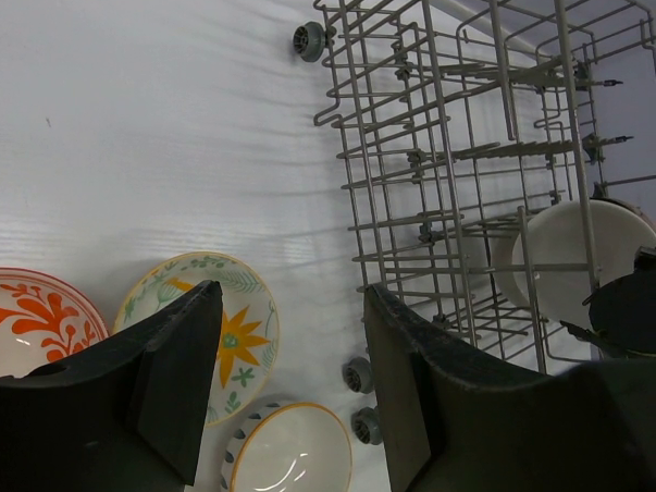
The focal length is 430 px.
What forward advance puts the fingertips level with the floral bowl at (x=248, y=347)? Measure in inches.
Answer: About 2.6in along the axis.
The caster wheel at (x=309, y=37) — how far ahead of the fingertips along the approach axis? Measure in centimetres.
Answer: About 31.4cm along the axis.
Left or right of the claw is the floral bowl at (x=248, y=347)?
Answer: It's left for the floral bowl at (x=248, y=347).
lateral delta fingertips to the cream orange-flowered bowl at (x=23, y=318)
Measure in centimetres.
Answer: About 17.5cm to the left, I think.
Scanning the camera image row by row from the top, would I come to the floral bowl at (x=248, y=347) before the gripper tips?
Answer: No.
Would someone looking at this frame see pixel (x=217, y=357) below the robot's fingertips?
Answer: Yes.
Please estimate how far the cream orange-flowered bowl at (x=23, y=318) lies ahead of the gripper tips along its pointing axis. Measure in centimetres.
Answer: Roughly 4.9cm ahead of the tips.
